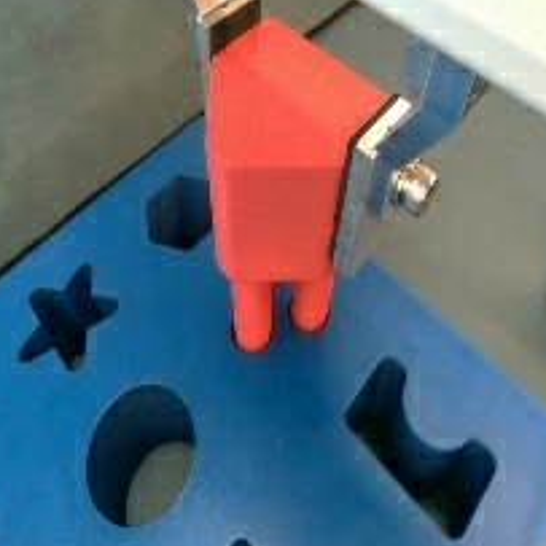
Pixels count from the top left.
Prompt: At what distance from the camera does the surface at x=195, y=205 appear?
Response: The surface at x=195, y=205 sits about 249 mm away.

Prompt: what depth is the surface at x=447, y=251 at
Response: Close to 269 mm.

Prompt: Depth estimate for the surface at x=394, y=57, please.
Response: That's 377 mm.

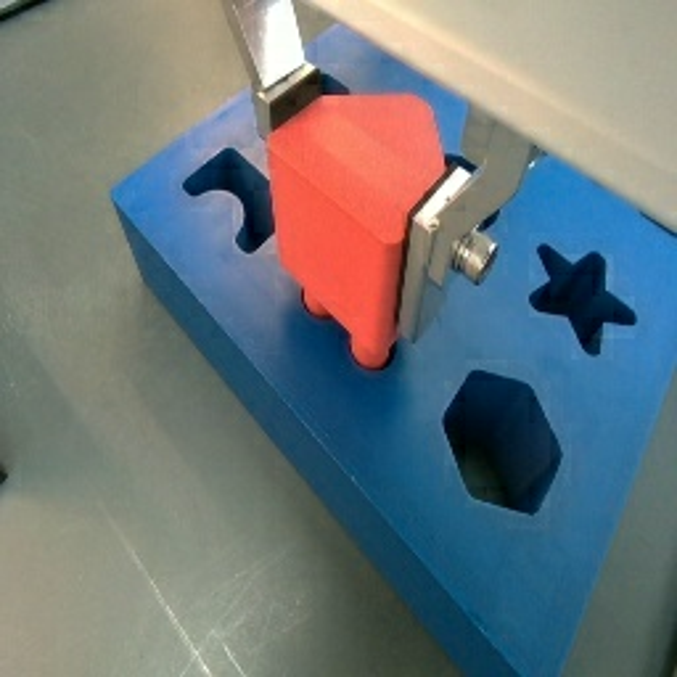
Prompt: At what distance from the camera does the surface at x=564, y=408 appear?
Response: The surface at x=564, y=408 sits about 158 mm away.

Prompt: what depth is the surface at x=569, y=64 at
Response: Close to 63 mm.

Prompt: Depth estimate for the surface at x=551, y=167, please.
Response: That's 216 mm.

